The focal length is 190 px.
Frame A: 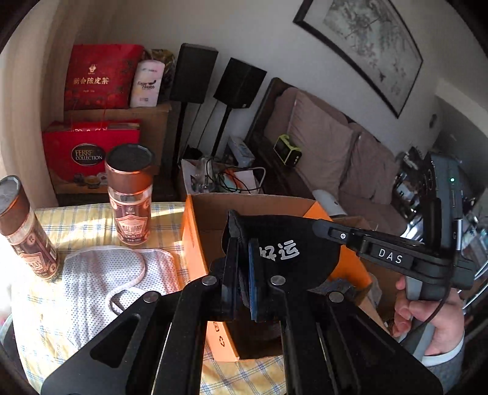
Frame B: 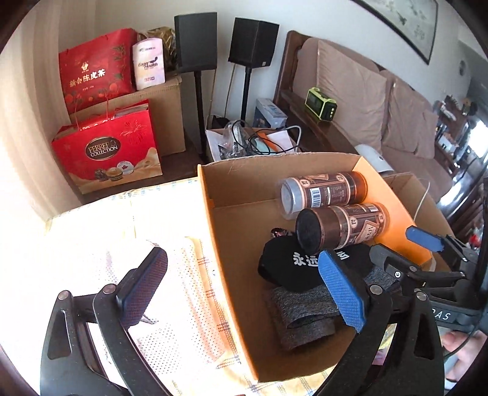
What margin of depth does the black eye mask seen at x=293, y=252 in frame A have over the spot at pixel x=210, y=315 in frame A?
9.7 centimetres
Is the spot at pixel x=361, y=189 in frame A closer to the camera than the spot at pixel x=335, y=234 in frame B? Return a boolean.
false
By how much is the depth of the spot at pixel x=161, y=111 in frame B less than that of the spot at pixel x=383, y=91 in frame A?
67.4 centimetres
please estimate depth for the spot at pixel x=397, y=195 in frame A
168.5 centimetres
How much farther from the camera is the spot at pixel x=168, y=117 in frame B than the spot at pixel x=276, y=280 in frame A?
45.1 centimetres
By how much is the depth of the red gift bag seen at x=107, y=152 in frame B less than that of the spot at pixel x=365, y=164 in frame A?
85.2 centimetres
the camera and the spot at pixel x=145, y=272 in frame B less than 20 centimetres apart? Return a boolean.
true
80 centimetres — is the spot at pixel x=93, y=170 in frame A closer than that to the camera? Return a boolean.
true
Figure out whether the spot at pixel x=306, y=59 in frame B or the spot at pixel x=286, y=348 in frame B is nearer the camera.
the spot at pixel x=286, y=348 in frame B
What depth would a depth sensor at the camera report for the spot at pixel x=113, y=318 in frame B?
4.6 centimetres
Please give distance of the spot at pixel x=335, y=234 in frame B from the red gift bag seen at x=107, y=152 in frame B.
57.3 centimetres
